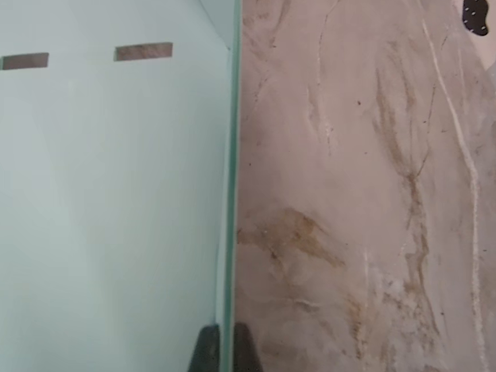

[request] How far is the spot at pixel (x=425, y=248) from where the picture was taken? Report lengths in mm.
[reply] 312 millimeters.
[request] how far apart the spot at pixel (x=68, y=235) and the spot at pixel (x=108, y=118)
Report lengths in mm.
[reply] 42 millimeters.
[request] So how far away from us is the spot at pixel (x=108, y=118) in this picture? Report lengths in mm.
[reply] 141 millimeters.
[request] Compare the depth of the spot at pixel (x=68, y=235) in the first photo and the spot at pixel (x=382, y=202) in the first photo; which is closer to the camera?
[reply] The spot at pixel (x=68, y=235) in the first photo.
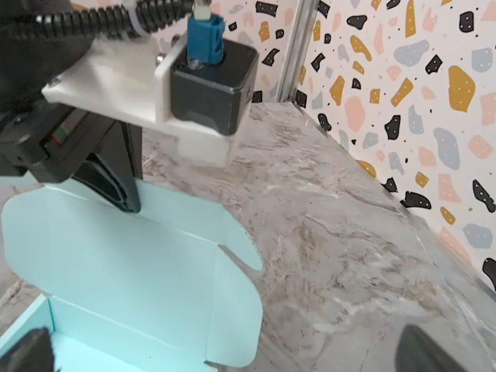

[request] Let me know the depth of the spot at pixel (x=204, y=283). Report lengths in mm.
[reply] 278 millimeters.
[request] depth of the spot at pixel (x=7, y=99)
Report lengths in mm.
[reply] 172 millimeters.
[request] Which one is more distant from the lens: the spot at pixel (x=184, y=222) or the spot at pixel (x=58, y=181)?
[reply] The spot at pixel (x=184, y=222).
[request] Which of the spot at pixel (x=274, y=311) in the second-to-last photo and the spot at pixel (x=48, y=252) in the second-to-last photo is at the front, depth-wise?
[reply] The spot at pixel (x=48, y=252) in the second-to-last photo.
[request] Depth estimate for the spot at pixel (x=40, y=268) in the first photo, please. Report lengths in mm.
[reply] 138 millimeters.
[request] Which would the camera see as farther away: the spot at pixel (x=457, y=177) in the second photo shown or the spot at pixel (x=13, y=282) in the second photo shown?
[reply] The spot at pixel (x=457, y=177) in the second photo shown.
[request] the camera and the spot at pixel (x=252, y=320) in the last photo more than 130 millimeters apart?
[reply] Yes.
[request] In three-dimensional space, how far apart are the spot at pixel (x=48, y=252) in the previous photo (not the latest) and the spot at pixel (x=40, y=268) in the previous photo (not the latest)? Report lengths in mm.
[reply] 6 millimeters.
